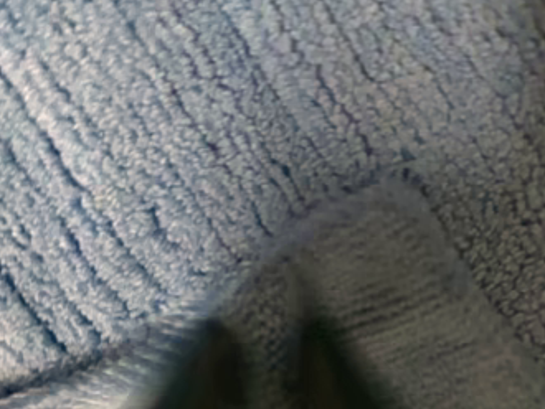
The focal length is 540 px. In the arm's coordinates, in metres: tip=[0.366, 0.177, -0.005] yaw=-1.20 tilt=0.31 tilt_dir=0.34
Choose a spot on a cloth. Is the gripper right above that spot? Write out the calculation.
Cloth: at (83, 65)
Where the gripper would land: (254, 348)
Offset right in the image ≈ -0.030 m
Offset up in the image ≈ 0.052 m
Image right, in the arm's axes = (cos(yaw), sin(yaw)) = (cos(-1.20), sin(-1.20)) = (0.362, -0.932)
Image up, in the arm's axes = (-sin(yaw), cos(yaw)) = (0.932, 0.362)
Move = offset right × image right + offset up × image up = -0.030 × (0.362, -0.932) + 0.052 × (0.932, 0.362) = (0.038, 0.047) m
Goal = tip + move = (0.366, 0.177) + (0.038, 0.047) = (0.404, 0.224) m
Length of the move = √(0.038² + 0.047²) = 0.060 m
Lined up (within 0.02 m)? 0.060 ≥ 0.02, so no
